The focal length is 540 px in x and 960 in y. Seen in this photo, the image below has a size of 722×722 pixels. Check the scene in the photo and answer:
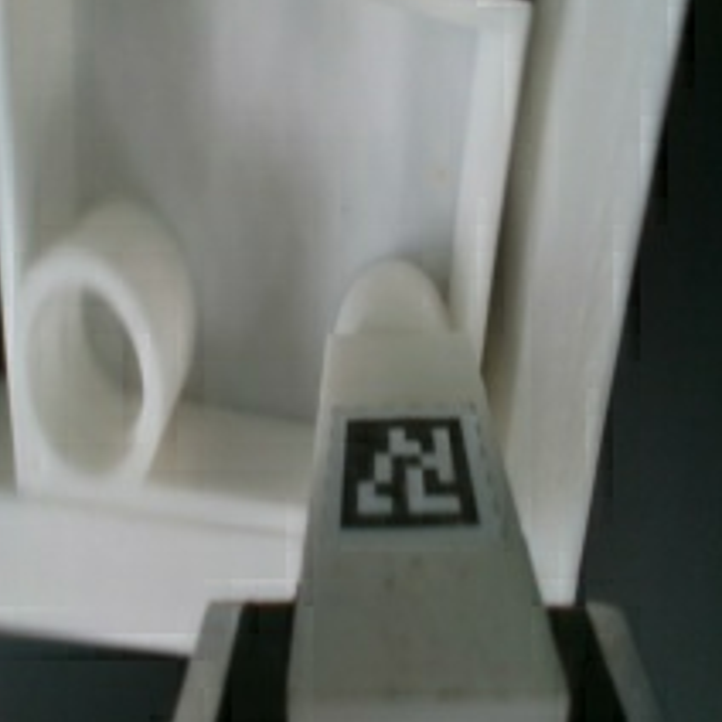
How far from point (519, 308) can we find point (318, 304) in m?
0.053

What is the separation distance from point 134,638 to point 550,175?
0.112 m

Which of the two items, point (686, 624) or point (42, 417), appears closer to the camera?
point (42, 417)

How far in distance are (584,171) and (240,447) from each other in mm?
89

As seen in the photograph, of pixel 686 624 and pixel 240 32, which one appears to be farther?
pixel 686 624

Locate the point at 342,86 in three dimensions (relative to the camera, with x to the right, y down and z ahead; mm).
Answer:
(-5, -37, 130)

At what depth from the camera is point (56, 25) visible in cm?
12.1

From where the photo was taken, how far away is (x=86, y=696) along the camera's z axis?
0.565 feet

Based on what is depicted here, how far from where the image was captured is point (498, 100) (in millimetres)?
108

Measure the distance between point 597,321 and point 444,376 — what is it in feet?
0.130

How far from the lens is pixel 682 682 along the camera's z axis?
172 mm

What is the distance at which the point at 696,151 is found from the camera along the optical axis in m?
0.135

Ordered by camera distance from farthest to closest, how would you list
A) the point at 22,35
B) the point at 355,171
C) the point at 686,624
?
the point at 686,624 → the point at 355,171 → the point at 22,35

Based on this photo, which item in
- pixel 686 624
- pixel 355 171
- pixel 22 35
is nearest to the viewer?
pixel 22 35

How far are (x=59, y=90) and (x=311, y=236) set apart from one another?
0.060m

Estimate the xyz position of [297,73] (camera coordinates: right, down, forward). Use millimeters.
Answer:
(-15, -39, 130)

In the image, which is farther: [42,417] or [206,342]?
[206,342]

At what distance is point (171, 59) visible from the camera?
0.129 metres

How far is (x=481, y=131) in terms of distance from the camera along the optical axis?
0.399 feet

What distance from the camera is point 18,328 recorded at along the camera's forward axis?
0.381 ft

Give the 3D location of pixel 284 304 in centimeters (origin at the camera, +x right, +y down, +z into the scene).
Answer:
(-2.0, -0.8, 14.3)

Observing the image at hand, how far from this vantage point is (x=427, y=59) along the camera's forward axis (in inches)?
5.08

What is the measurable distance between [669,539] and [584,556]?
25 millimetres
